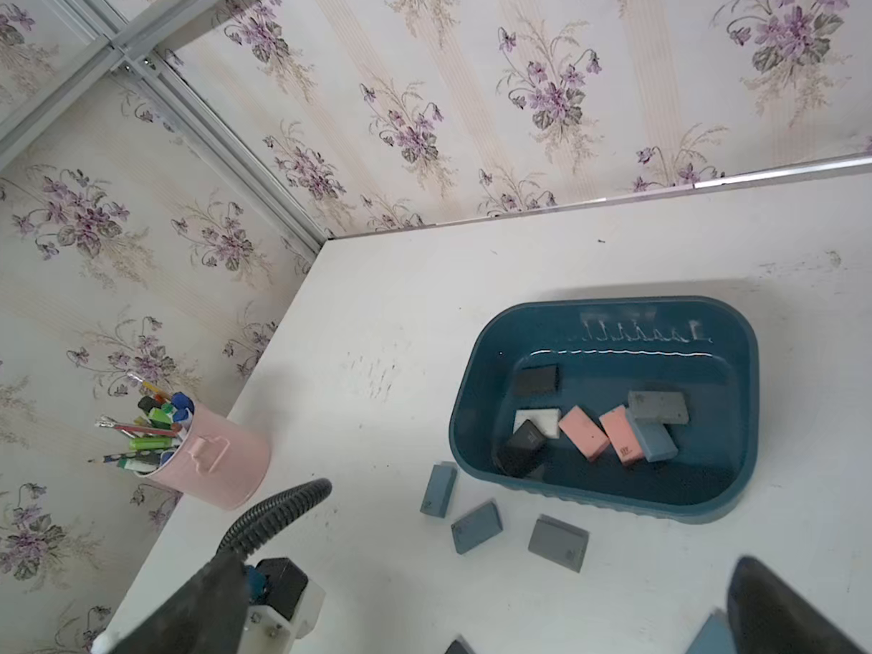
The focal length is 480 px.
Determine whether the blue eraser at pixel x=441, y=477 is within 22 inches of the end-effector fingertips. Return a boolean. True
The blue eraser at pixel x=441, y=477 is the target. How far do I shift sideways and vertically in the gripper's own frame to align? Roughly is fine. Left by 2 inches, down by 10 inches
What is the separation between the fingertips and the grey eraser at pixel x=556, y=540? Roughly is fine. roughly 13 inches
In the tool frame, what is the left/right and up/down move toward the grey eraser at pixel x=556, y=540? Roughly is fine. Right by 2 inches, down by 10 inches
